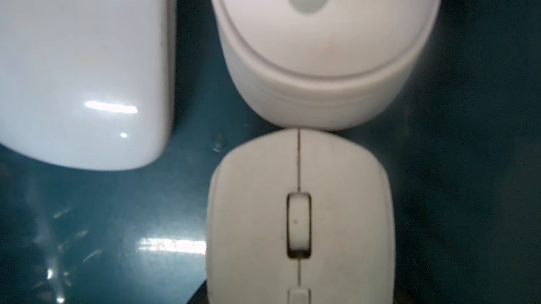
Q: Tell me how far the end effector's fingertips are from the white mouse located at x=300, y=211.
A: 1.7 inches.
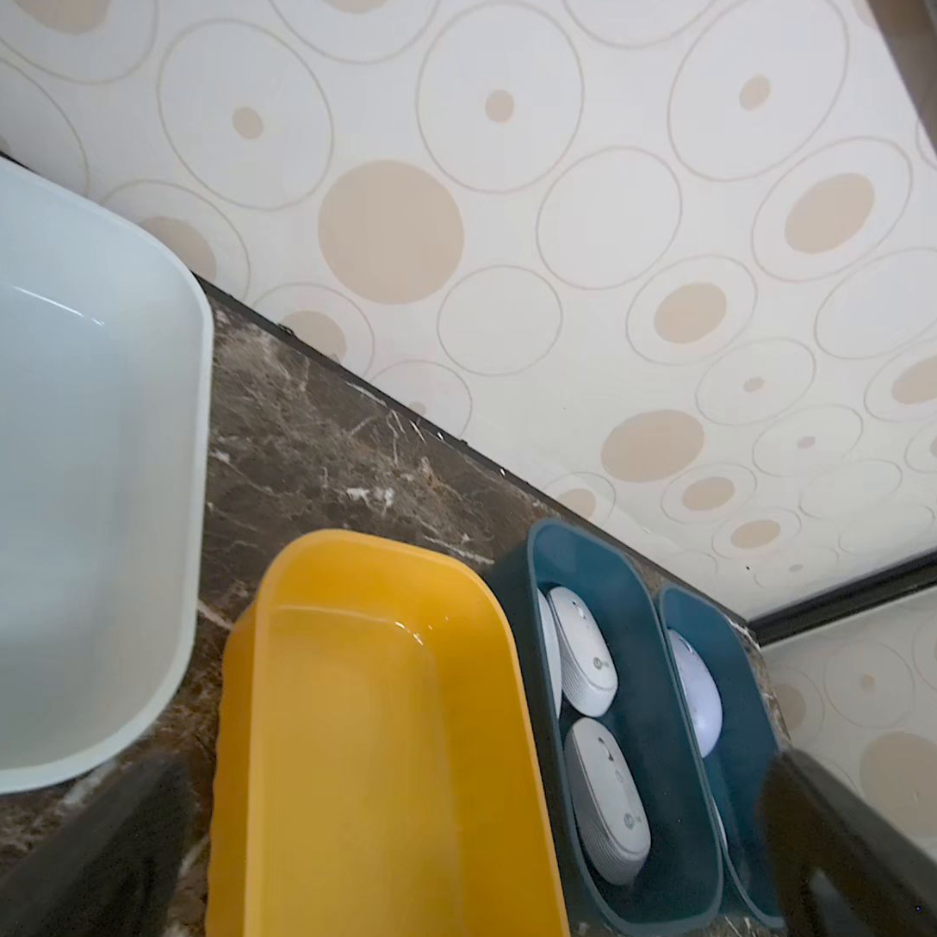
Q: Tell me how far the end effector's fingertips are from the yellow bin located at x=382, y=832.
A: 9.8 inches.
